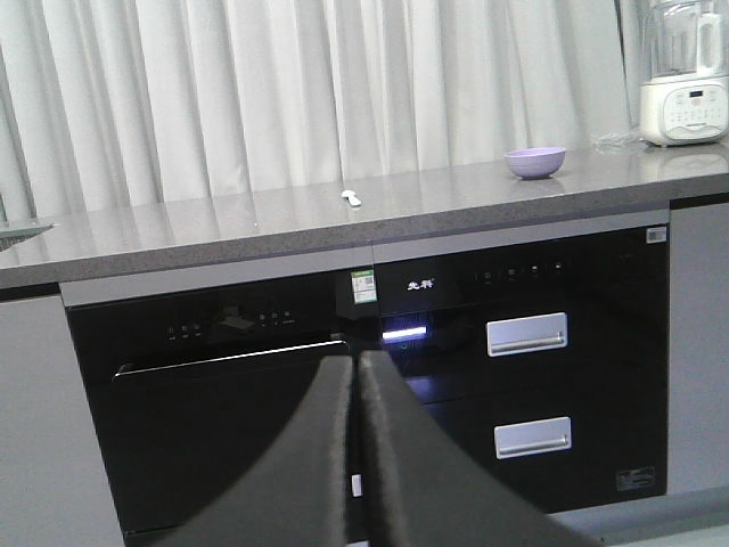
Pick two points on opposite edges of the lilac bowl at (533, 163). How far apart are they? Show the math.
Real size: about 11.4 cm
Edges: (509, 165), (563, 161)
Size in pixels = sqrt((563 - 509)^2 + (165 - 161)^2) = 54 px
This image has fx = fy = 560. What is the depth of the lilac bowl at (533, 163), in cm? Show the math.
Depth = focal length * real size / size in pixels = 560 * 11.4 / 54 = 118.2 cm
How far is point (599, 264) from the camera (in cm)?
112.3
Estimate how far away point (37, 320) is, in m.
1.047
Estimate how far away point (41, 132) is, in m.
1.642
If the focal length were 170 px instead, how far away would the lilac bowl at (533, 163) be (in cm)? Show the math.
Depth = focal length * real size / size in pixels = 170 * 11.4 / 54 = 35.9 cm
